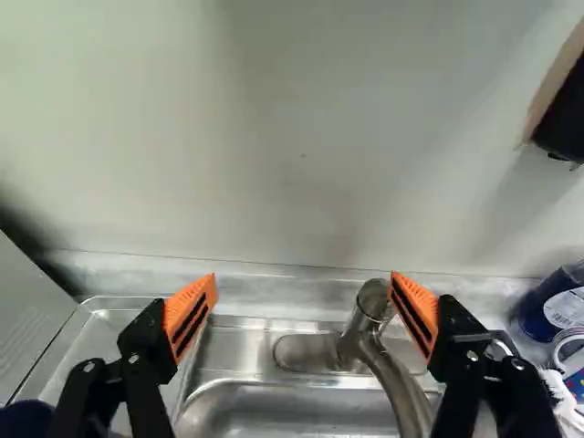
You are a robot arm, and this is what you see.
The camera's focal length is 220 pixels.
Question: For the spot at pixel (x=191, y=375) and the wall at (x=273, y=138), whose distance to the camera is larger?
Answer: the spot at pixel (x=191, y=375)

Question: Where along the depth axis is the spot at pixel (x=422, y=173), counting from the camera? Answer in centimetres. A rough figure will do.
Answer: about 27 cm

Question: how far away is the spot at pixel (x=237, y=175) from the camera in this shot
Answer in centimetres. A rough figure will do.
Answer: about 28 cm

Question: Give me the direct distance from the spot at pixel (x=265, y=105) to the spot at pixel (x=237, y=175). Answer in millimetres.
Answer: about 91 mm

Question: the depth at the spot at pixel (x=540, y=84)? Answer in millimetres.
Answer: about 200 mm

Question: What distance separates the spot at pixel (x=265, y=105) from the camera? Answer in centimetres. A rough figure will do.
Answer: about 22 cm

